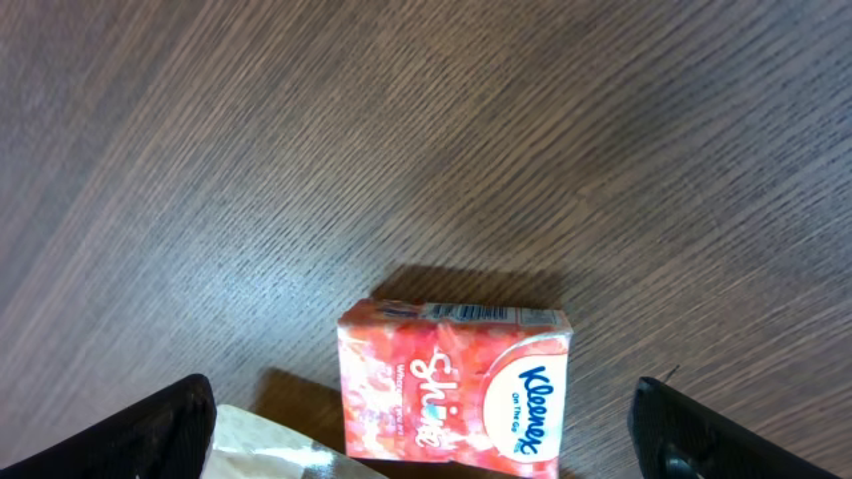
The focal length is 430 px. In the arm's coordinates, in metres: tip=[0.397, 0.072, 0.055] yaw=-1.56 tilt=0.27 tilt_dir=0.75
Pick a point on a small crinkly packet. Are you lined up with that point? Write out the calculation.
Small crinkly packet: at (454, 367)
Spot straight below the gripper: (447, 319)
Offset right in the image ≈ 0.004 m
Offset up in the image ≈ -0.013 m
Image right, in the arm's axes = (cos(yaw), sin(yaw)) = (cos(-1.56), sin(-1.56)) = (0.011, -1.000)
Image up, in the arm's axes = (-sin(yaw), cos(yaw)) = (1.000, 0.011)
Move = offset right · image right + offset up · image up = 0.004 · (0.011, -1.000) + (-0.013) · (1.000, 0.011) = (-0.013, -0.004) m
Target = tip + move = (0.397, 0.072) + (-0.013, -0.004) = (0.384, 0.068) m
Length of the move = √((-0.013)² + (-0.004)²) = 0.014 m
Lined up (within 0.02 m)? 0.014 < 0.02, so yes
